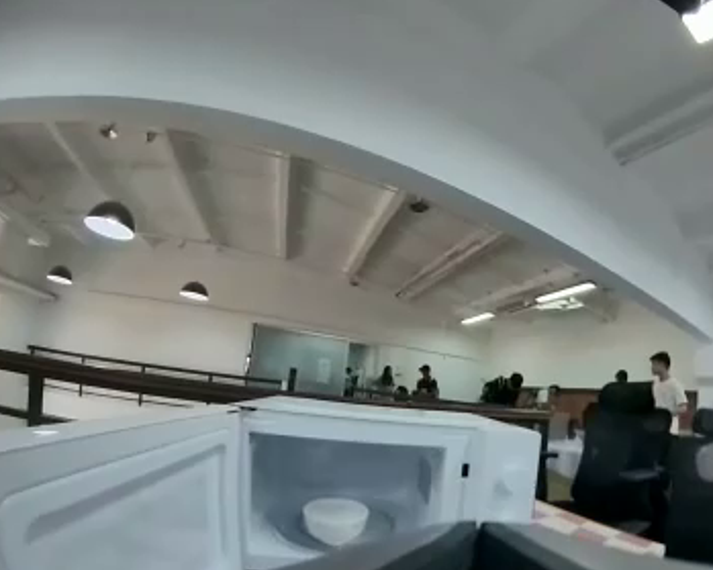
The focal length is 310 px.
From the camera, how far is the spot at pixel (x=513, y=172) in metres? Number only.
1.81
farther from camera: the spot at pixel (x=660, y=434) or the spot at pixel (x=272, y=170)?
spot at pixel (x=272, y=170)
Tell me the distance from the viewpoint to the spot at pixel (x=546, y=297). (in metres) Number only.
4.52
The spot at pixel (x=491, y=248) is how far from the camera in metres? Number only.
4.37
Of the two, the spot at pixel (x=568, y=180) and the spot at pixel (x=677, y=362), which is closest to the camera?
spot at pixel (x=568, y=180)
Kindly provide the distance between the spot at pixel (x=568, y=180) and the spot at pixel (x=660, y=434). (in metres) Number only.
1.88
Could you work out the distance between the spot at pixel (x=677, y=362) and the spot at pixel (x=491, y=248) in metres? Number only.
3.48
